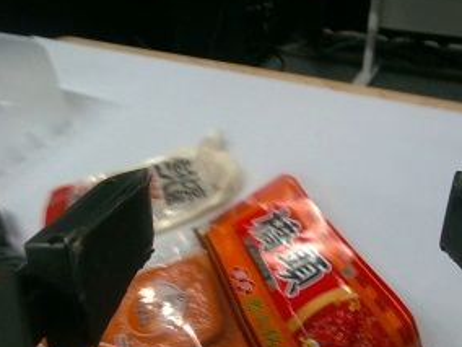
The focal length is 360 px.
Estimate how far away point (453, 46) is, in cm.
193.3
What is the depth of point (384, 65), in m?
1.823
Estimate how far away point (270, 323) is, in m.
0.206
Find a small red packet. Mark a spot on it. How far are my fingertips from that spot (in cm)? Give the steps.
Where the fingertips would meet: at (289, 192), depth ≈ 11.2 cm
Small red packet: at (326, 316), depth ≈ 20.4 cm
Forward = object depth - fingertip depth = 20.4 - 11.2 = 9.2 cm
Right of the fingertips ≈ 2.9 cm
Down from the fingertips ≈ 7.7 cm
Total distance = √(forward² + right² + down²) = √(9.2² + 2.9² + 7.7²) = 12.3 cm
